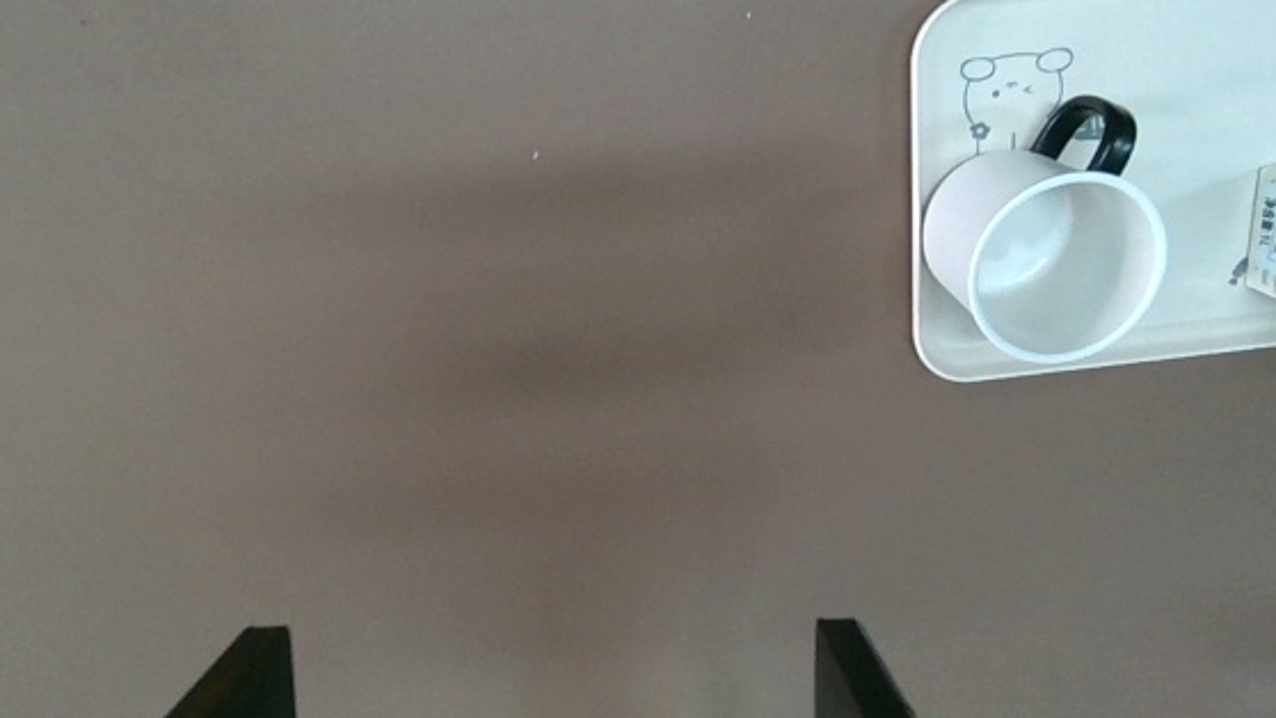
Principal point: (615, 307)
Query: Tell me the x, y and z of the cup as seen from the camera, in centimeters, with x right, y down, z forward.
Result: (24.8, -3.2, 50.0)
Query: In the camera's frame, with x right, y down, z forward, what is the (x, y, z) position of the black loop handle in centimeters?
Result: (23.3, -8.3, 40.6)
